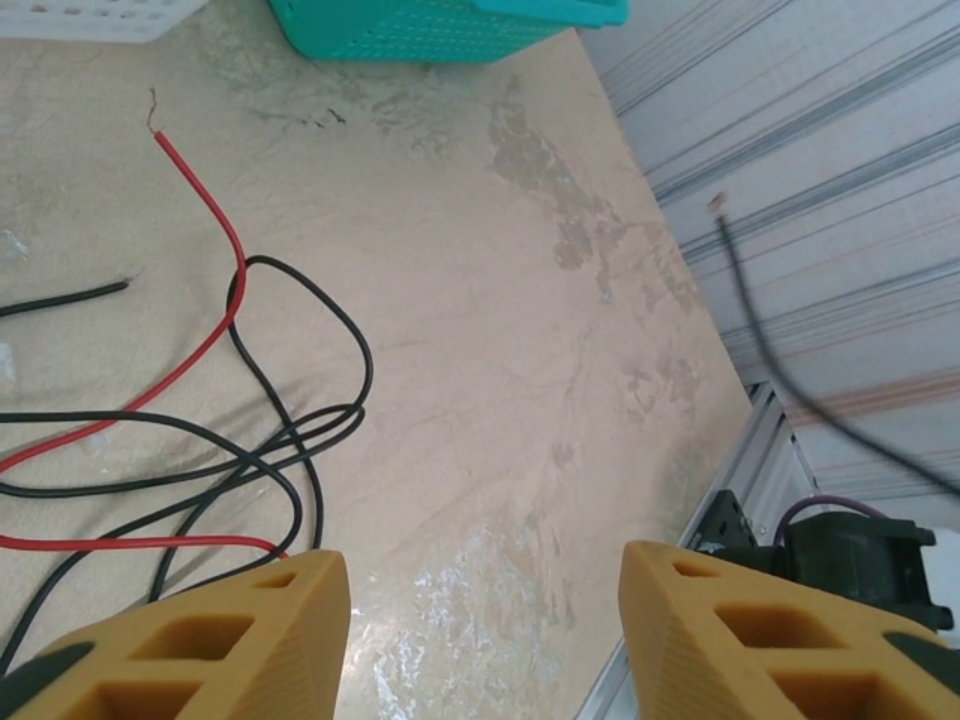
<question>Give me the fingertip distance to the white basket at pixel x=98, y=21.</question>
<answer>0.265 m</answer>
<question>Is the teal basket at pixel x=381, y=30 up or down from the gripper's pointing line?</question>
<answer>up</answer>
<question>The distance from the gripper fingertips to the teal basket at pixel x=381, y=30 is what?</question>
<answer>0.309 m</answer>
